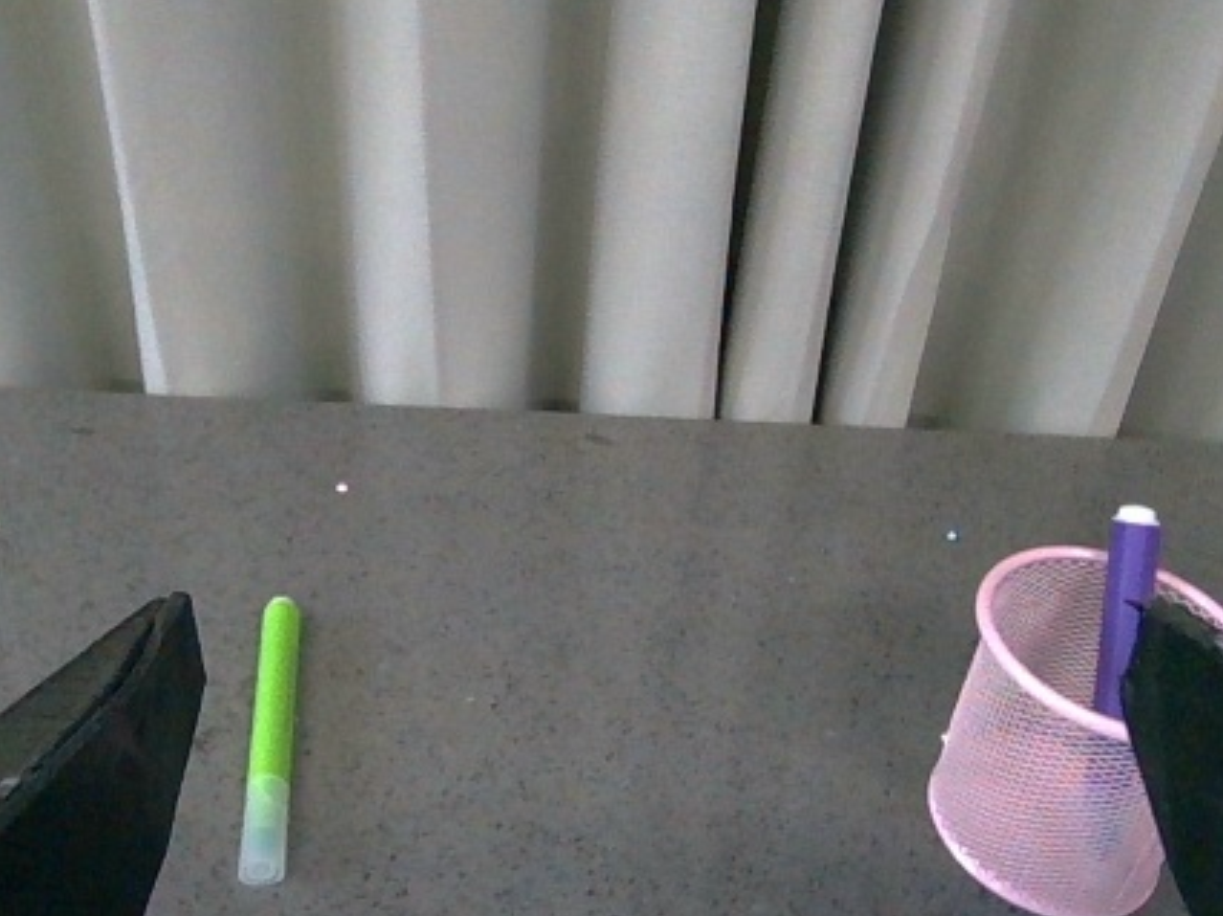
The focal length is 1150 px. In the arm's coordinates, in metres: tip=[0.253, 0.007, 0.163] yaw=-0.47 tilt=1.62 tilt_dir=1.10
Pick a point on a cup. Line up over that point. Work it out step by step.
Cup: at (1052, 748)
Where the gripper would land: below the image
Offset right in the image ≈ 0.156 m
Offset up in the image ≈ 0.189 m
Image right, in the arm's axes = (cos(yaw), sin(yaw)) = (cos(-0.47), sin(-0.47)) = (0.892, -0.453)
Image up, in the arm's axes = (-sin(yaw), cos(yaw)) = (0.453, 0.892)
Move = offset right × image right + offset up × image up = 0.156 × (0.892, -0.453) + 0.189 × (0.453, 0.892) = (0.225, 0.098) m
New position = tip + move = (0.253, 0.007) + (0.225, 0.098) = (0.478, 0.105) m
Length of the move = √(0.225² + 0.098²) = 0.245 m
Already lined up (within 0.02 m)? 0.245 ≥ 0.02, so no
